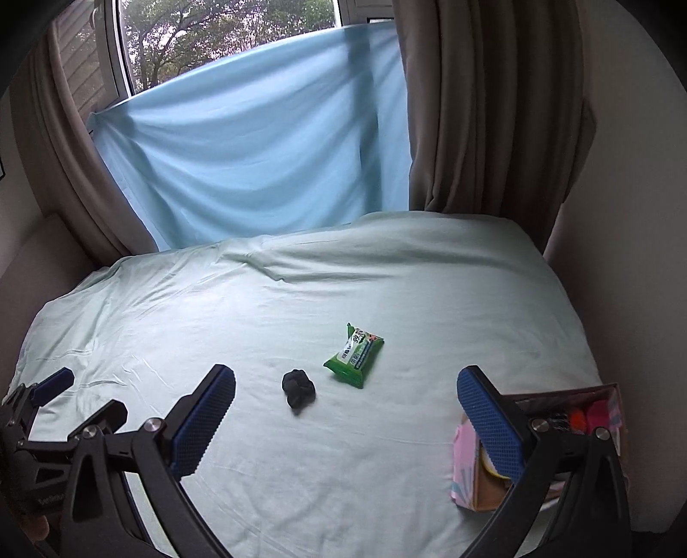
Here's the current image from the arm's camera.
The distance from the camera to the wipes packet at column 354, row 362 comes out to 411 millimeters.
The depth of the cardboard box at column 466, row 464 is 252 millimeters.
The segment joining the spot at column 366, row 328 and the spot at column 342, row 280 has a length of 130 millimeters.
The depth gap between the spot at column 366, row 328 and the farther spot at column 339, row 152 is 250 millimeters.
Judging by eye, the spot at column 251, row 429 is 372 millimeters from the camera.
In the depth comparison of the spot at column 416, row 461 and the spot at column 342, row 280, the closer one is the spot at column 416, row 461.
